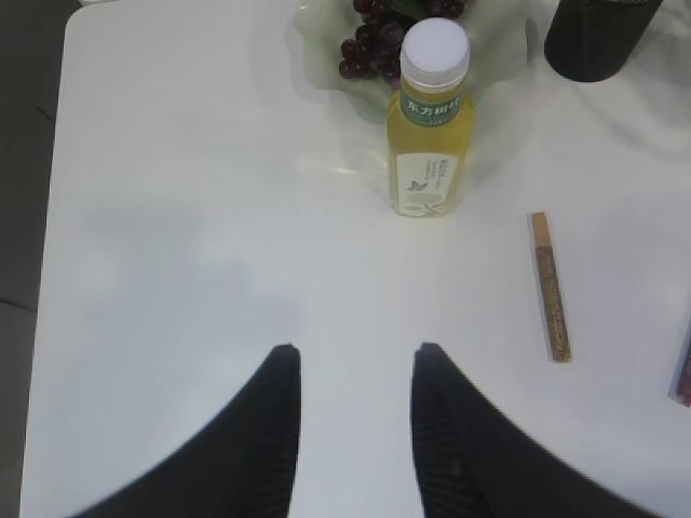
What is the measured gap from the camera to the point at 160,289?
492 mm

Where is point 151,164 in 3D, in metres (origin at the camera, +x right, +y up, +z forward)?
(-0.195, 0.077, 0.537)

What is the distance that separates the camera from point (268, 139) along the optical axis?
53.3 cm

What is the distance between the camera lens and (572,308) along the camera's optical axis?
1.481 ft

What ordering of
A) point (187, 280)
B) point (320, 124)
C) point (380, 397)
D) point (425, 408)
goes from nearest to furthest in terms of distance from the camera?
1. point (425, 408)
2. point (380, 397)
3. point (187, 280)
4. point (320, 124)

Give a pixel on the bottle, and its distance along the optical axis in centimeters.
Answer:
(431,121), 35.2 centimeters

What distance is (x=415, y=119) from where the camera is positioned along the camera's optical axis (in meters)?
0.356

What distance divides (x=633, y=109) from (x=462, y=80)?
273 mm

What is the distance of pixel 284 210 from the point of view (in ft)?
1.660

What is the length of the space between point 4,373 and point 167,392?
1.726ft

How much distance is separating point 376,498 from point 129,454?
0.208m

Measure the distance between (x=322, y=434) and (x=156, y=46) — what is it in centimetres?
44.1

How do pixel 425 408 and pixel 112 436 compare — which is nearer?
pixel 425 408

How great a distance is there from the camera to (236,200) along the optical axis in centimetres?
51.4

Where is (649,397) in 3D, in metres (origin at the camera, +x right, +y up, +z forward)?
(0.240, -0.124, 0.424)

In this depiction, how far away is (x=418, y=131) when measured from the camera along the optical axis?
0.362m

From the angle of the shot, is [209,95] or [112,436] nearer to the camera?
[112,436]

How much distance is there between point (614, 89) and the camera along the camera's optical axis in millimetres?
516
